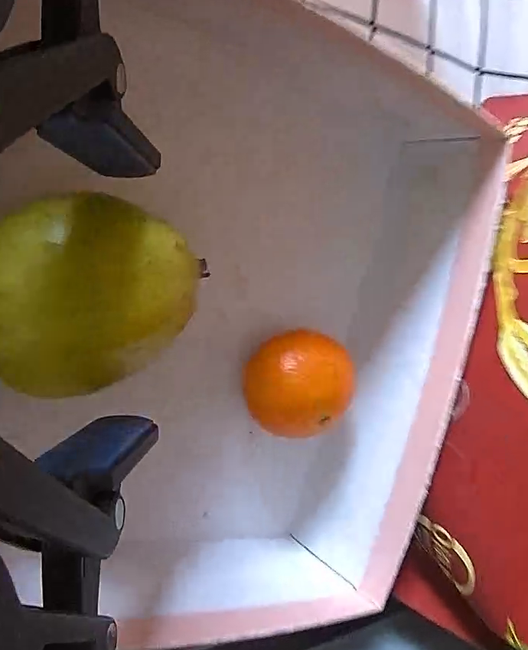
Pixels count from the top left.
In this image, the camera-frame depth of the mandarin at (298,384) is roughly two hundred six millimetres.
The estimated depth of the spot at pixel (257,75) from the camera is one hundred ninety-seven millimetres.
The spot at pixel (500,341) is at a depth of one hundred ninety-six millimetres.
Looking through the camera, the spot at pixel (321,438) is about two hundred forty-seven millimetres away.
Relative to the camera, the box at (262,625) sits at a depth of one hundred eighty millimetres.
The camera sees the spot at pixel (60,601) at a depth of eighty-five millimetres.
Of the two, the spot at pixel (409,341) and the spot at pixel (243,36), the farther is the spot at pixel (409,341).
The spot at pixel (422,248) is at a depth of two hundred seventeen millimetres.
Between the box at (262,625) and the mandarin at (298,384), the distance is eighty-nine millimetres.
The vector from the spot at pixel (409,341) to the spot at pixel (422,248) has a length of thirty-seven millimetres.
